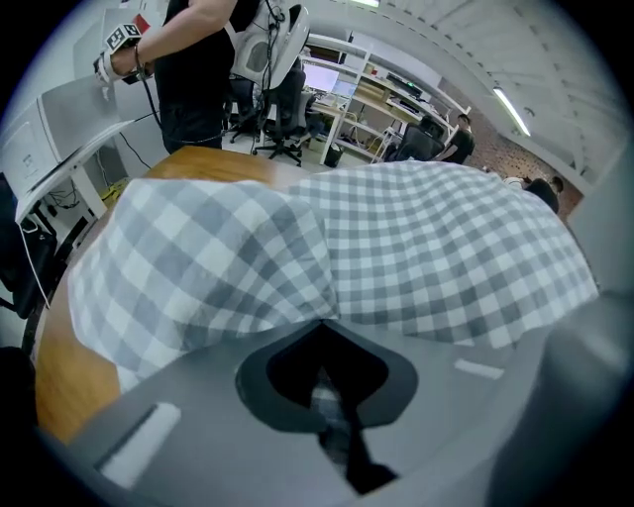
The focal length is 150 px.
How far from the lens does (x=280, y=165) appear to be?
209 mm

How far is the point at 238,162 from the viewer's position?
0.610 feet

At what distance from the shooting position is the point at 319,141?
2191 millimetres

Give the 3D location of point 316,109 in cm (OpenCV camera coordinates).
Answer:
(-3.5, -167.3, 141.2)

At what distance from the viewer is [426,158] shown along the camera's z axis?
5.054 feet

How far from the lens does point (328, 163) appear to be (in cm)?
205.1

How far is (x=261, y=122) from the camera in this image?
4.176 feet

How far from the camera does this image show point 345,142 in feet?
8.587

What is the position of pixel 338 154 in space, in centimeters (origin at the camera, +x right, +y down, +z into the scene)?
(27.0, -134.0, 193.0)

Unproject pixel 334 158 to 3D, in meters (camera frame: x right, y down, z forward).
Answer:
(0.217, -1.306, 1.984)

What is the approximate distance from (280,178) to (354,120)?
10.272 ft

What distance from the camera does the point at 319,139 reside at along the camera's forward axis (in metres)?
2.178

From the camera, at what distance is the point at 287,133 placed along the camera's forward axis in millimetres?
1323
